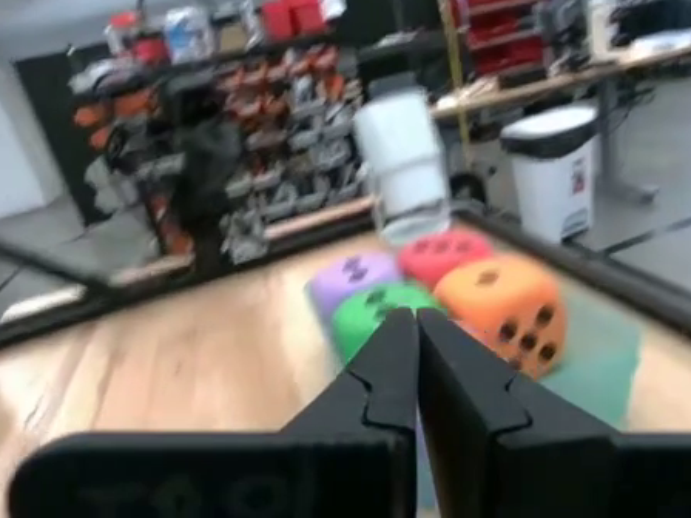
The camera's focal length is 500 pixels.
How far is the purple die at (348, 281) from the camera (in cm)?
45.6
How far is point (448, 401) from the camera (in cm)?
7.7
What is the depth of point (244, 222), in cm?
76.5
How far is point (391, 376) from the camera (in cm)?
7.3
